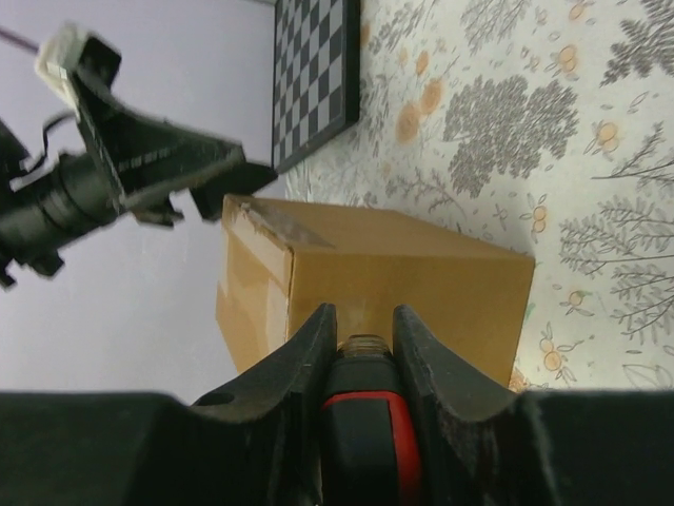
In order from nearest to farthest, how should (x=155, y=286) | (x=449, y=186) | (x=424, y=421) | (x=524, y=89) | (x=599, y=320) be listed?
(x=424, y=421) < (x=599, y=320) < (x=524, y=89) < (x=449, y=186) < (x=155, y=286)

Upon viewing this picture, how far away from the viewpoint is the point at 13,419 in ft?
0.114

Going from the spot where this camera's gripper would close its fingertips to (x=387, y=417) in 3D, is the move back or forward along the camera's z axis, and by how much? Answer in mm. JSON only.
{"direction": "back", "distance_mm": 65}

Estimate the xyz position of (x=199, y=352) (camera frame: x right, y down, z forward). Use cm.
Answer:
(-24.0, 17.5, 81.4)

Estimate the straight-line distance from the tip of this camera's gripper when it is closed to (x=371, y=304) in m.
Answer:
0.099

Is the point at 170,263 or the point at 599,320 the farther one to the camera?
the point at 170,263

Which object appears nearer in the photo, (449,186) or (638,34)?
(638,34)

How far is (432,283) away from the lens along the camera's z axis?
0.842 ft

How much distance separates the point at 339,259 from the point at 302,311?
0.107 ft

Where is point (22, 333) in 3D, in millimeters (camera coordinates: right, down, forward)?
(-474, 122, 714)

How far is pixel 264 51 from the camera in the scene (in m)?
0.868

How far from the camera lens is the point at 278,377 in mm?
87

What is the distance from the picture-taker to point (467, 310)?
0.884 ft

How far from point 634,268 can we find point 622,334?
0.035 metres

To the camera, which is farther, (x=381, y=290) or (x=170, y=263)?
(x=170, y=263)

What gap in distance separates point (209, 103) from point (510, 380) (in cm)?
72.2

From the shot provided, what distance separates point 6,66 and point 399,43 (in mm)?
621

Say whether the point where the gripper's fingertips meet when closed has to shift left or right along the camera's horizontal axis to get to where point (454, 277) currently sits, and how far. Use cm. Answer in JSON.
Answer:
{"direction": "right", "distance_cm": 5.9}

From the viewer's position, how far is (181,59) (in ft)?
2.662

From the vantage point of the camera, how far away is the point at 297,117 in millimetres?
668

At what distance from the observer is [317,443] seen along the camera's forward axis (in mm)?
95

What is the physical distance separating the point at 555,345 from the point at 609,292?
0.048 metres

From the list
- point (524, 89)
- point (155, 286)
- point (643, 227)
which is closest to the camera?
point (643, 227)

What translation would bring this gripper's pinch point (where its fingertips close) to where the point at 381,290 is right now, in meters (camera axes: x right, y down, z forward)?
(0.015, 0.000, 0.098)

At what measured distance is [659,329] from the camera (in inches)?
8.27

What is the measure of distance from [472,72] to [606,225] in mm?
169

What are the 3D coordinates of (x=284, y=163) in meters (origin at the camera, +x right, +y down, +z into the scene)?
(-0.081, -0.140, 0.727)
